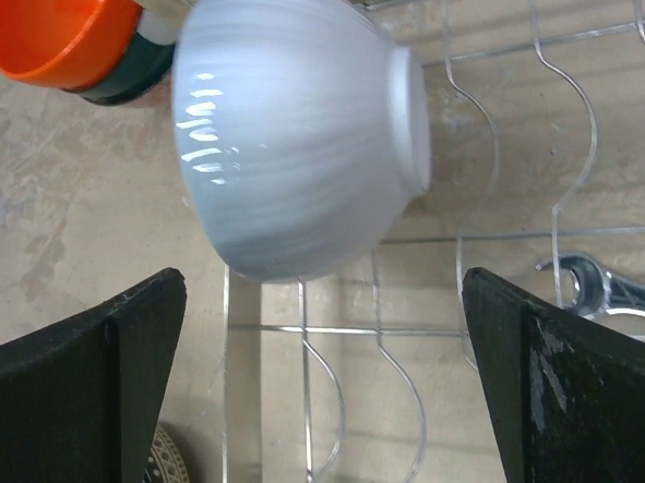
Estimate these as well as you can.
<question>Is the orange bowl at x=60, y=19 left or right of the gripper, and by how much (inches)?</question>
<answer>Left 6.1 inches</answer>
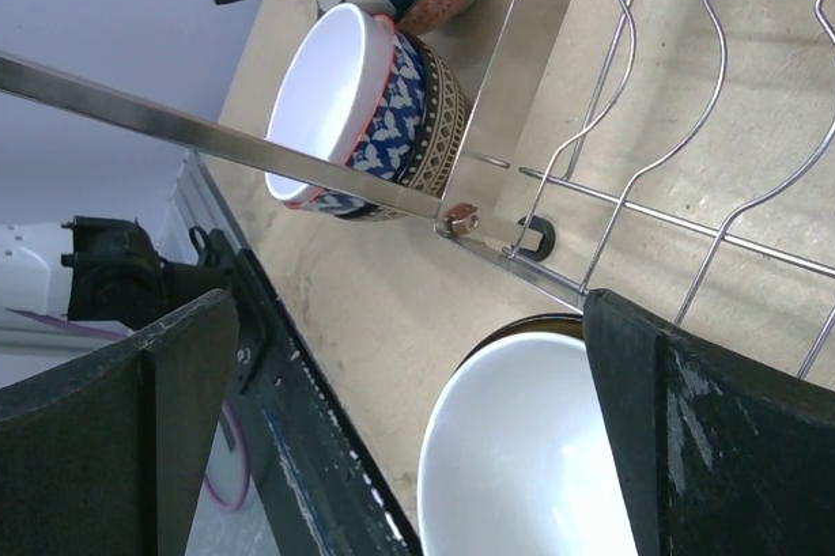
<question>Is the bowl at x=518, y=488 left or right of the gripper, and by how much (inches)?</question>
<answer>Right 1.7 inches</answer>
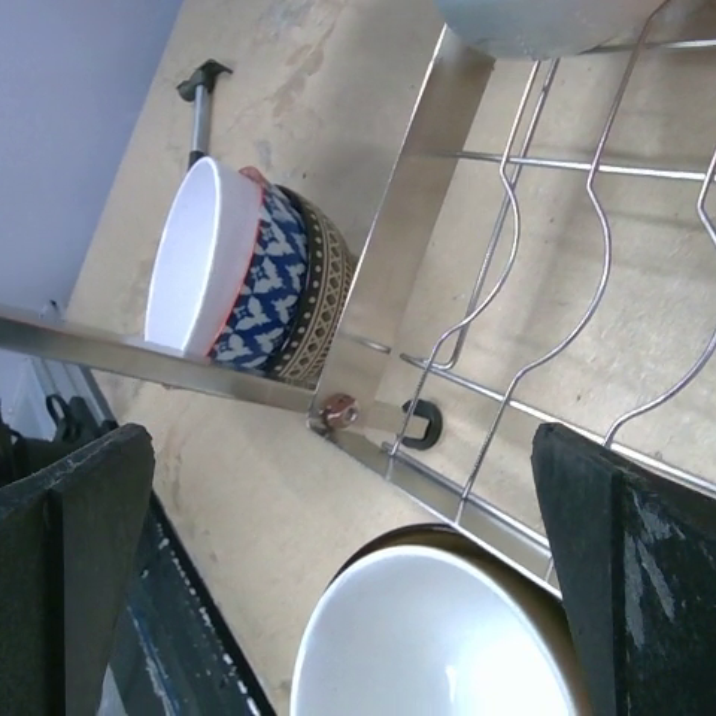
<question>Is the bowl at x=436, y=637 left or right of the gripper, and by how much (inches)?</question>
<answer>Right 1.3 inches</answer>
